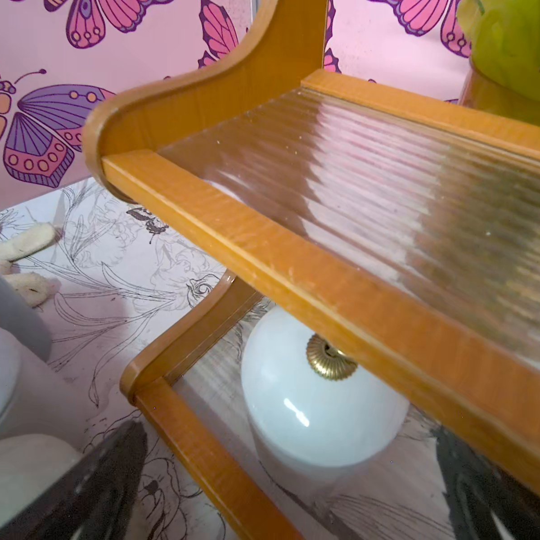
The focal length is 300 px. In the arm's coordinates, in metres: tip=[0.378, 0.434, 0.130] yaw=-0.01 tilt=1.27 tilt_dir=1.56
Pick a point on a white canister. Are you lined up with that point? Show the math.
White canister: pixel (325, 413)
Going straight down, the gripper lands at: (288, 515)
Gap right in the image: about 0.014 m
Gap up in the image: about 0.016 m
Image right, in the arm's axes = (cos(yaw), sin(yaw)) = (cos(-0.01), sin(-0.01)) = (1.000, -0.010)
Image up, in the arm's axes = (-sin(yaw), cos(yaw)) = (0.010, 1.000)
Move = gap right * image right + gap up * image up = 0.014 * (1.000, -0.010) + 0.016 * (0.010, 1.000) = (0.014, 0.016) m
Goal = tip + move = (0.378, 0.434) + (0.014, 0.016) = (0.392, 0.450) m
Length of the move = sqrt(0.014^2 + 0.016^2) = 0.021 m
Lined up (within 0.02 m)? 0.021 >= 0.02, so no
